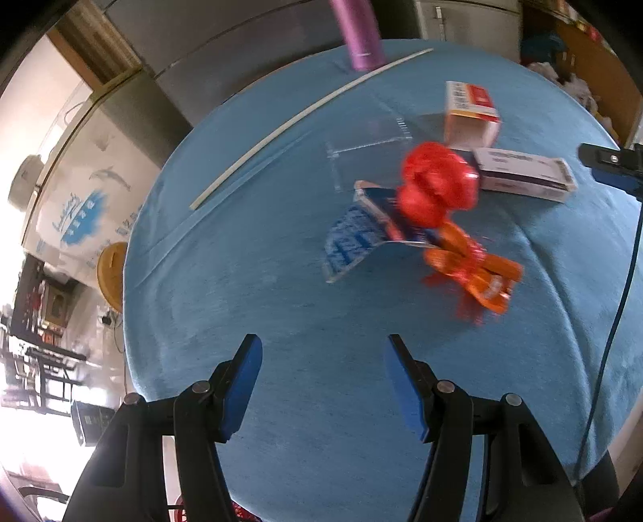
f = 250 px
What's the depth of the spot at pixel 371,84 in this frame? 29.1 centimeters
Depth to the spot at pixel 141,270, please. 26.5 centimeters
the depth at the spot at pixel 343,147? 24.0 centimeters
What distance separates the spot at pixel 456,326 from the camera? 14.5 centimeters
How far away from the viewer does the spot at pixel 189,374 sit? 18.9 centimeters
